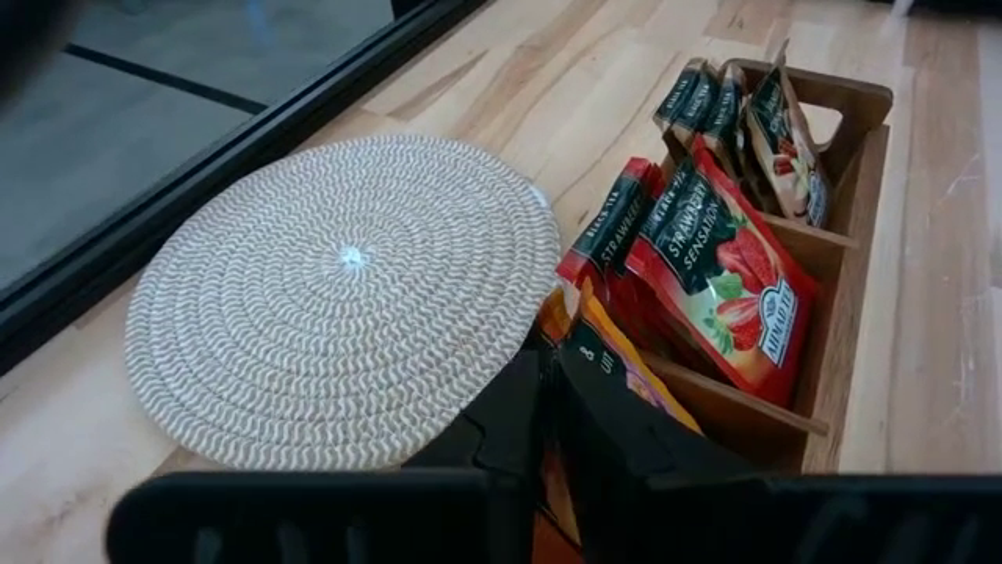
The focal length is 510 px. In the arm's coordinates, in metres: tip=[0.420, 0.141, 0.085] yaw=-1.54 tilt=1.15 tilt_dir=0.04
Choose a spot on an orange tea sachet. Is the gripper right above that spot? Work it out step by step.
Orange tea sachet: at (628, 368)
Spot straight below the gripper: (544, 515)
Offset right in the picture ≈ 0.021 m
Offset up in the picture ≈ 0.014 m
Picture right, in the arm's axes = (cos(yaw), sin(yaw)) = (cos(-1.54), sin(-1.54)) = (0.031, -1.000)
Picture up, in the arm's axes = (-sin(yaw), cos(yaw)) = (1.000, 0.031)
Move = offset right × picture right + offset up × picture up = 0.021 × (0.031, -1.000) + 0.014 × (1.000, 0.031) = (0.015, -0.021) m
Goal = tip + move = (0.420, 0.141) + (0.015, -0.021) = (0.435, 0.120) m
Length of the move = √(0.015² + (-0.021)²) = 0.026 m
Lined up (within 0.02 m)? 0.026 ≥ 0.02, so no
